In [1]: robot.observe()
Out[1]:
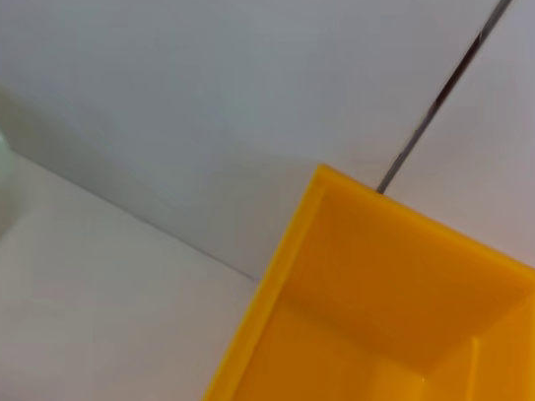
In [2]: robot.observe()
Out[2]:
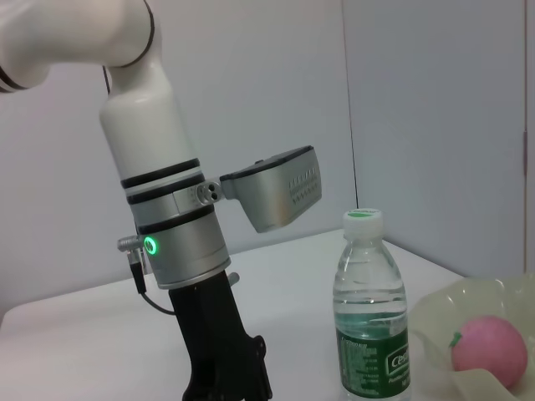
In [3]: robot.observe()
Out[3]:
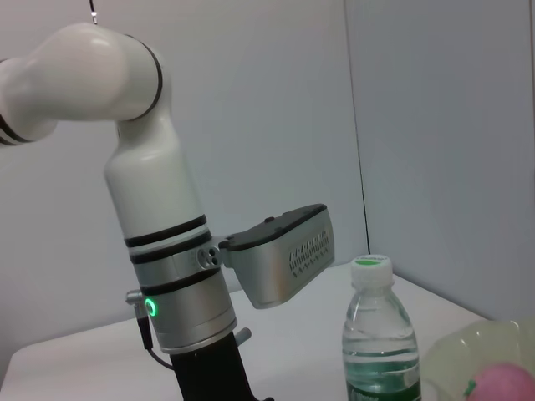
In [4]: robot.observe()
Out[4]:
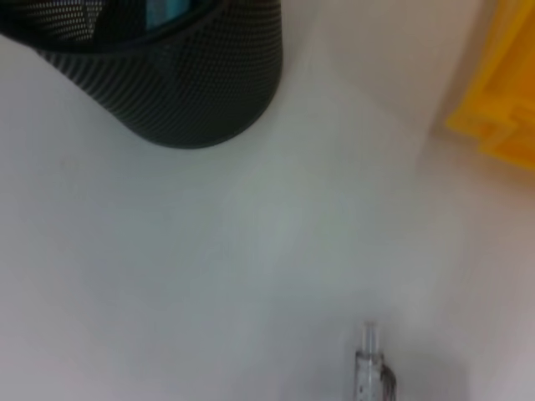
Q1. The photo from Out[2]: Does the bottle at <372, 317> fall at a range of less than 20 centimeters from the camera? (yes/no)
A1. no

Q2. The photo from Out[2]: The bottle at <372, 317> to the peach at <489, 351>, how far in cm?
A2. 11.5

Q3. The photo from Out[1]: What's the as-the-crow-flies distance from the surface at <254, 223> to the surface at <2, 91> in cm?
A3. 18.1

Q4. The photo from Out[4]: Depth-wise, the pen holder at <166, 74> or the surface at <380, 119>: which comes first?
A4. pen holder at <166, 74>

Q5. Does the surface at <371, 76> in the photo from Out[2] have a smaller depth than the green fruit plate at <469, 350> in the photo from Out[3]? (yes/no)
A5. no

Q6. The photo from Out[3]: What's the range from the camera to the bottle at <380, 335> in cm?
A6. 39.1

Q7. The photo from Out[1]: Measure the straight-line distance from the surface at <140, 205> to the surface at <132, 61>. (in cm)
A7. 11.2

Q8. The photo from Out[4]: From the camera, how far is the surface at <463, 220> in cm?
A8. 20.2

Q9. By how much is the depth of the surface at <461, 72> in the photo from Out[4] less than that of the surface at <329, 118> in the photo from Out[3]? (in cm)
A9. 67.7

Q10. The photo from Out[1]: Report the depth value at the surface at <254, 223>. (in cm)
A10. 36.9

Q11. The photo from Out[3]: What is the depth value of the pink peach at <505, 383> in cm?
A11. 42.7

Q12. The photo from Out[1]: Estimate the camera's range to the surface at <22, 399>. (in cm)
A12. 31.3

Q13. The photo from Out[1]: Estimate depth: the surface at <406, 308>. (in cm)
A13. 35.5

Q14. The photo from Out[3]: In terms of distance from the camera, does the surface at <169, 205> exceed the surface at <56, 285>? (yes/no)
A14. no

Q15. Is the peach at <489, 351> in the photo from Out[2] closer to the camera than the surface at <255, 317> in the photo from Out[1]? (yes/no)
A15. no

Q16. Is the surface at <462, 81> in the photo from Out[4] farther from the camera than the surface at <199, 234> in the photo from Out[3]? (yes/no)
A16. no

